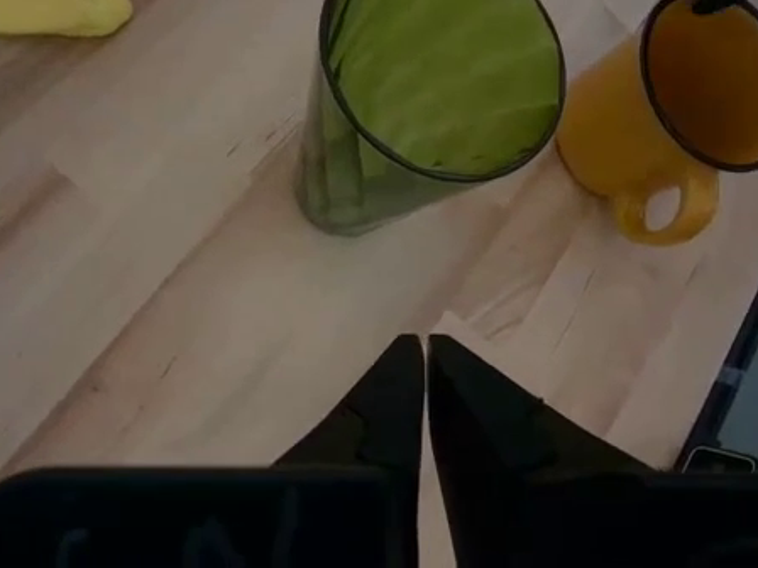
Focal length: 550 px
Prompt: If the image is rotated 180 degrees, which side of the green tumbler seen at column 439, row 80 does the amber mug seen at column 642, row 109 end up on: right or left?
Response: Left.

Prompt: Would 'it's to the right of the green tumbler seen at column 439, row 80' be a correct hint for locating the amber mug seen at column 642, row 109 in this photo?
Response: Yes.

